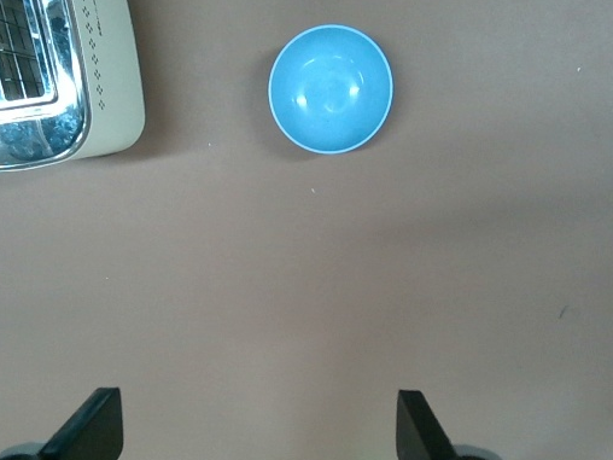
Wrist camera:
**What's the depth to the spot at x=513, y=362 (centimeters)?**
65.1

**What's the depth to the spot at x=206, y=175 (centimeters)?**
58.8

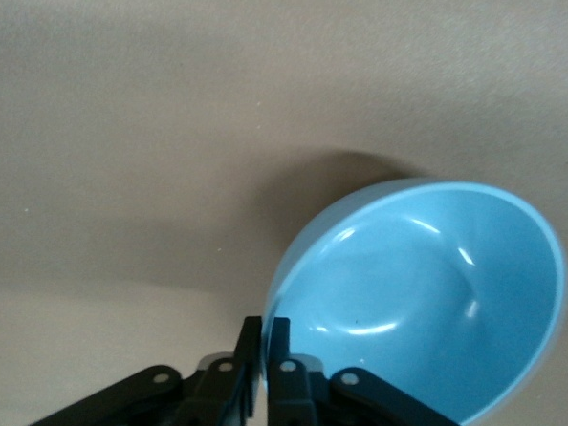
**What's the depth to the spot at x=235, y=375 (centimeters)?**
11.4

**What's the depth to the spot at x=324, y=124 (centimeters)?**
17.3

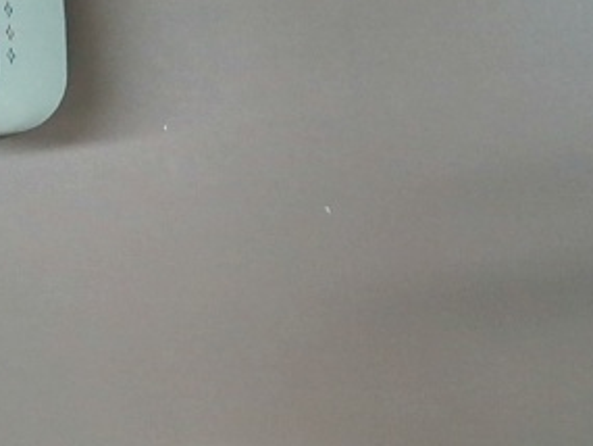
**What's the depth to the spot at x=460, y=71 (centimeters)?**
62.0

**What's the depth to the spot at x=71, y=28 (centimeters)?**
61.3

